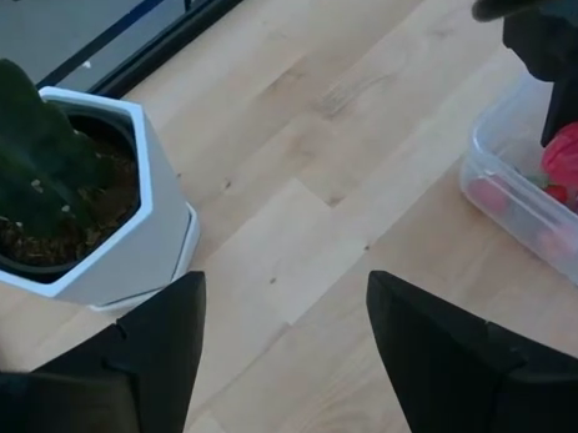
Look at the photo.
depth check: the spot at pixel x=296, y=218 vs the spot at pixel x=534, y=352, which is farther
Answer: In terms of distance to the camera, between the spot at pixel x=296, y=218 and the spot at pixel x=534, y=352 the larger belongs to the spot at pixel x=296, y=218.
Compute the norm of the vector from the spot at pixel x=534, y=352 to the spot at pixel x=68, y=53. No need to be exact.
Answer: From the spot at pixel x=534, y=352 to the spot at pixel x=68, y=53 it is 200 cm.
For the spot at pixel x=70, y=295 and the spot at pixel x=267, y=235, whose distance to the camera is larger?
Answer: Between the spot at pixel x=267, y=235 and the spot at pixel x=70, y=295, the one that lies farther from the camera is the spot at pixel x=267, y=235.
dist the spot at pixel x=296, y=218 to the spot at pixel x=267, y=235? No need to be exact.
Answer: The vector from the spot at pixel x=296, y=218 to the spot at pixel x=267, y=235 has a length of 3 cm.
